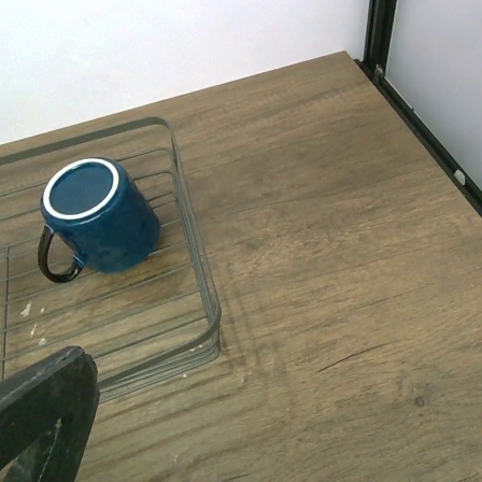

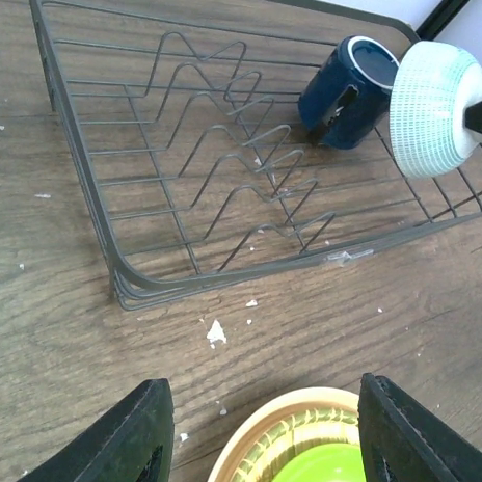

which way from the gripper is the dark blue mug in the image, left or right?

Right

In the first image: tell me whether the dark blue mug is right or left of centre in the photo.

Left

